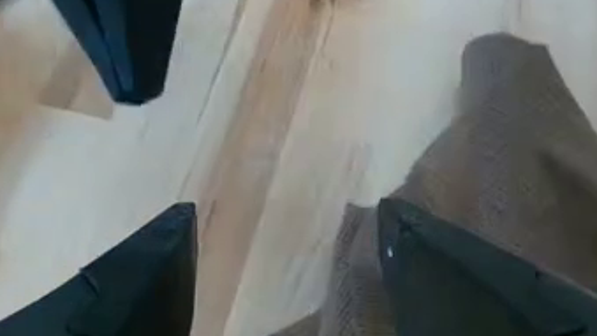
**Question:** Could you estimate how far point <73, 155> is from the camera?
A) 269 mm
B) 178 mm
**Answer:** A)

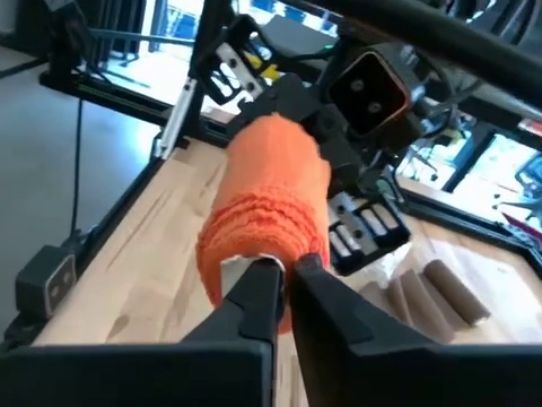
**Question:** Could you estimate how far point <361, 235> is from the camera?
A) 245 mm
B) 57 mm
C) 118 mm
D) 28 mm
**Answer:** A)

